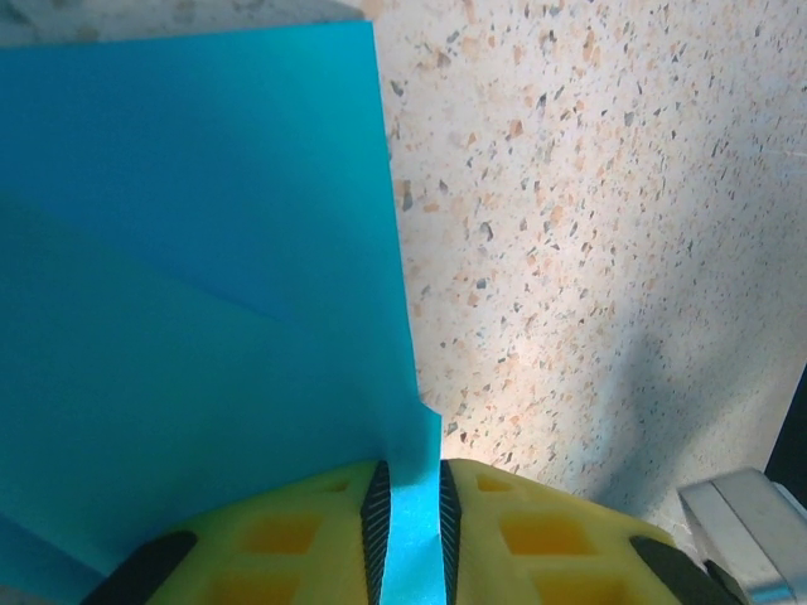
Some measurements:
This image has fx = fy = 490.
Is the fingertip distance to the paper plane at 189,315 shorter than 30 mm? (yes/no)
No

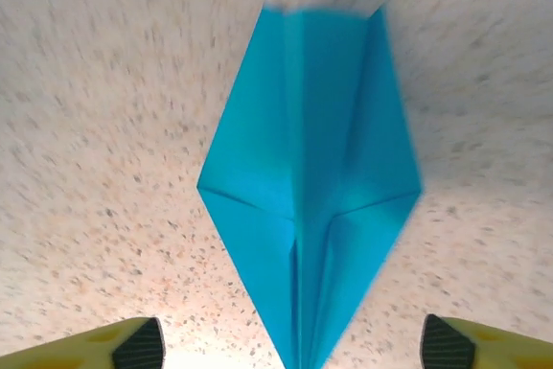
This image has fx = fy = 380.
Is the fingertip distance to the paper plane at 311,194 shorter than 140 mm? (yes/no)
Yes

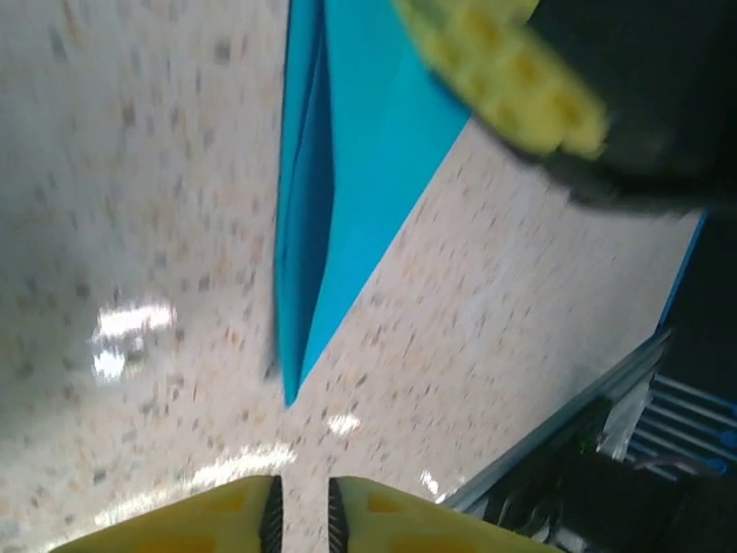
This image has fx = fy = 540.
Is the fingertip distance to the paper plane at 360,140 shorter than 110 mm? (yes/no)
Yes

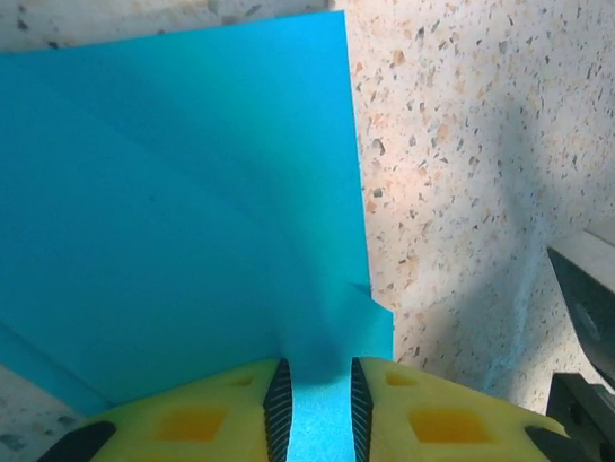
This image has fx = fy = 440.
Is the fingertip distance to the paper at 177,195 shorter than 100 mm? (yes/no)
Yes

